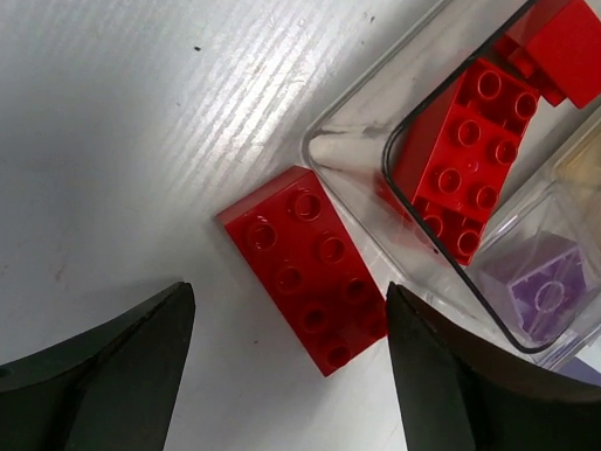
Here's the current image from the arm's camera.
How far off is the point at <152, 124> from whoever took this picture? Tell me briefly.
The depth at the point at <152, 124> is 0.139 m.

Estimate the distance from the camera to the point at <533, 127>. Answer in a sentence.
As far as I can tell, the point at <533, 127> is 0.179 m from the camera.

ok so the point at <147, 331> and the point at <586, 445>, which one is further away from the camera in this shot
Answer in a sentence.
Ranking the point at <147, 331> and the point at <586, 445> by depth, the farther comes out as the point at <147, 331>.

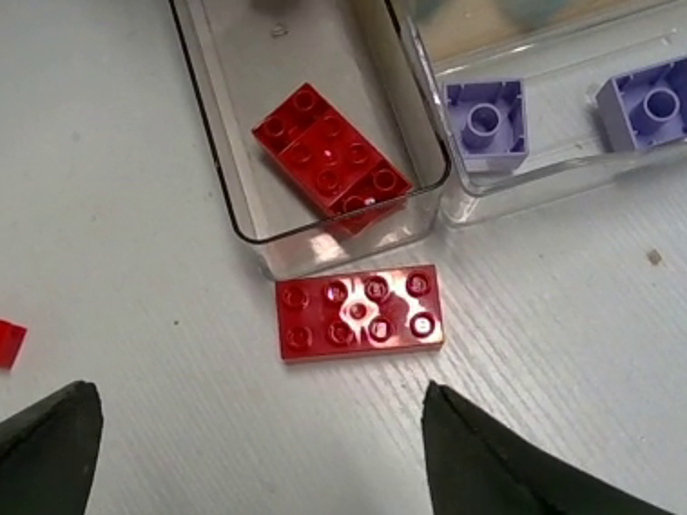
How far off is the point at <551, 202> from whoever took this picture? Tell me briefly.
The depth at the point at <551, 202> is 0.306 m.

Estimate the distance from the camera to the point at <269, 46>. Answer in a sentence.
As far as I can tell, the point at <269, 46> is 0.332 m from the camera.

